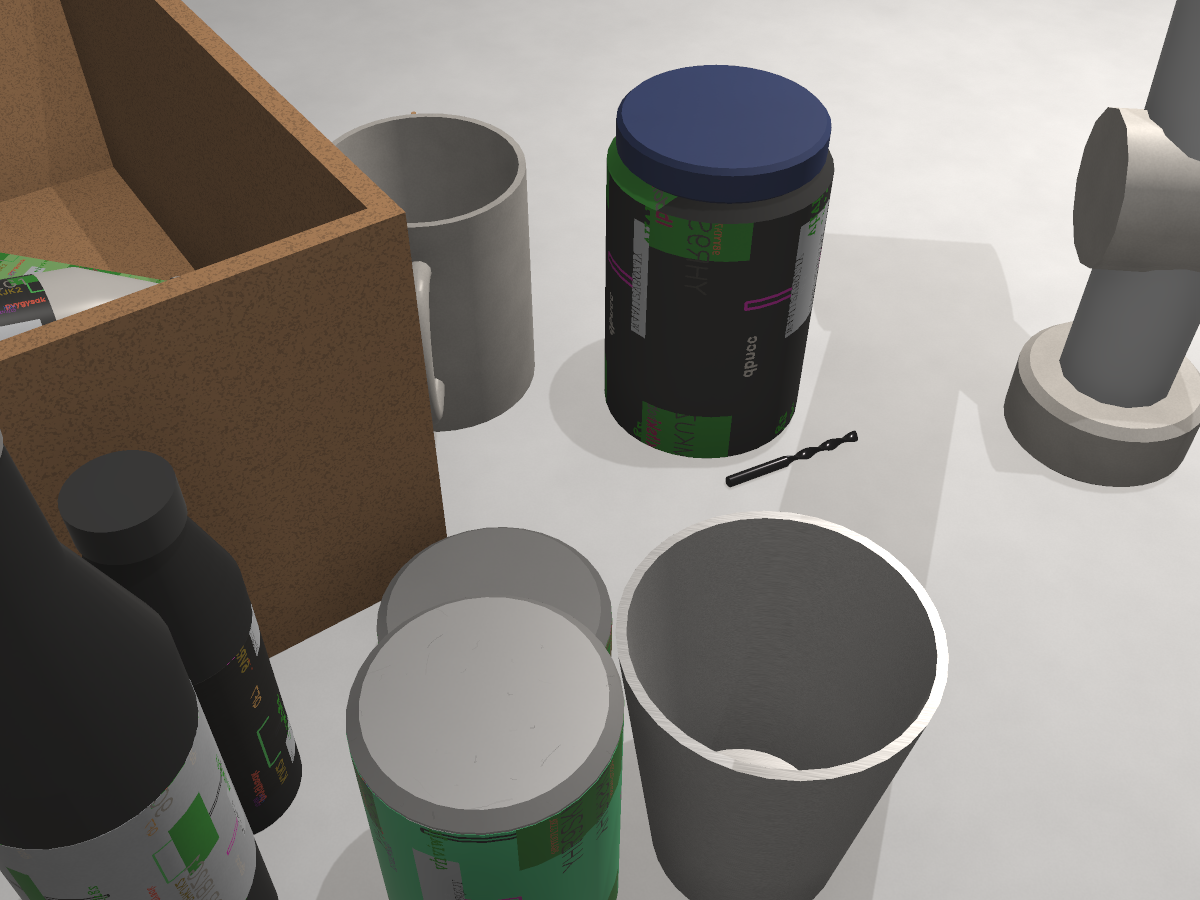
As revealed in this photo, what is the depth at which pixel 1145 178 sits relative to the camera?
1.426 feet

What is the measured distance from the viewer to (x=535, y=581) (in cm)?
44.1

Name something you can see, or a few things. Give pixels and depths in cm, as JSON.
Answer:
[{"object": "can", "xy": [491, 754], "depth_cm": 30.5}, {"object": "cup", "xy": [771, 690], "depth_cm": 40.6}]

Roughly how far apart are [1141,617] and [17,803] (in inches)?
15.81

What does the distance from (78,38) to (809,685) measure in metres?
0.509

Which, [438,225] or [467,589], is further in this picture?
[438,225]

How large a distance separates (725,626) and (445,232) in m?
0.195

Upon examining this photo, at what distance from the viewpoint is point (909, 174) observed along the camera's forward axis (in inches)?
27.72

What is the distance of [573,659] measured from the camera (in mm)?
326

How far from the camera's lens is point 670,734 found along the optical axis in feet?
1.011

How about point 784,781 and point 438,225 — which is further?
point 438,225

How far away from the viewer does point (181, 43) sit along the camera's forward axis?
471 mm

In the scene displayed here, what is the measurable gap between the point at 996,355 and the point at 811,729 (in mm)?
260

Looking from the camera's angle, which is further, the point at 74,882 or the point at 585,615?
the point at 585,615

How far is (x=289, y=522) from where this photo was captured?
42.2 centimetres

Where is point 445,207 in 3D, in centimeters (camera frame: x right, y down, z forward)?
(-7.2, -11.4, 56.3)

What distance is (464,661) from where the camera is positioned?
0.325 meters

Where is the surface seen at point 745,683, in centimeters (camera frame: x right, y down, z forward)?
(4.9, 7.9, 40.6)
